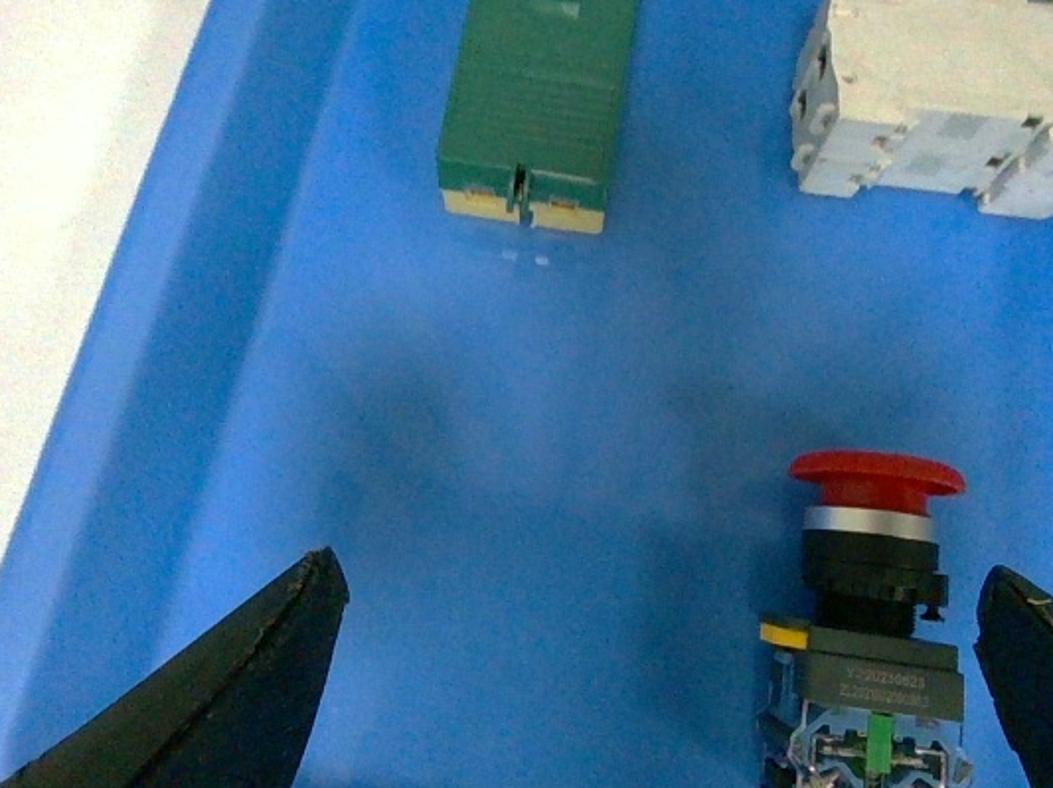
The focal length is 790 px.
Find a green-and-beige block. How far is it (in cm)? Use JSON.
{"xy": [540, 70], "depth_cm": 19.9}
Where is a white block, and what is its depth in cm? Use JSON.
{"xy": [963, 97], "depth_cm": 18.9}
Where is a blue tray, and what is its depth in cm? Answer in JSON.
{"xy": [540, 465], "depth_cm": 19.8}
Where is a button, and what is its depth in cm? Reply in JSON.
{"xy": [864, 660], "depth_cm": 15.5}
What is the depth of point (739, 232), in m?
0.217
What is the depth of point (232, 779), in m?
0.076
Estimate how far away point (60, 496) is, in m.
0.161
